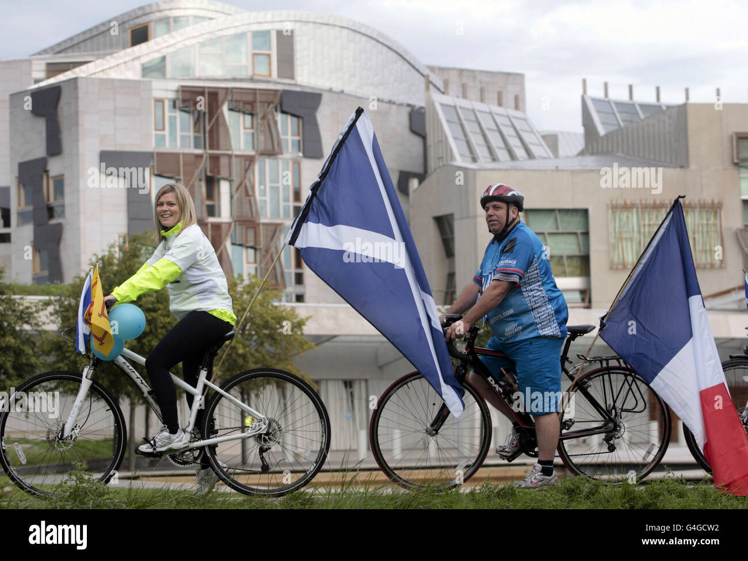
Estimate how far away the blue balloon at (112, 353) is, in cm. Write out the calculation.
Endpoints: (90, 347), (124, 347)
Real size ~ 19.6 cm
Size in pixels = 124 - 90 = 34 px
Focal length ~ 1750 px
Depth = focal length * real size / size in pixels = 1750 * 19.6 / 34 = 1008.8 cm
